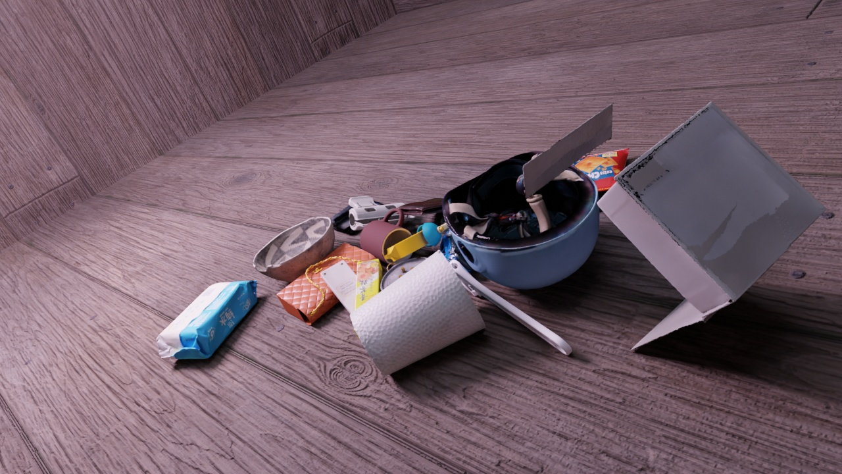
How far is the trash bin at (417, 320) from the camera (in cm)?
88.2
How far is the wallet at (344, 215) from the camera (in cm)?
136.9
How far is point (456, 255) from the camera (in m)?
1.03
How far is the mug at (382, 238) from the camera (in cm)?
115.5
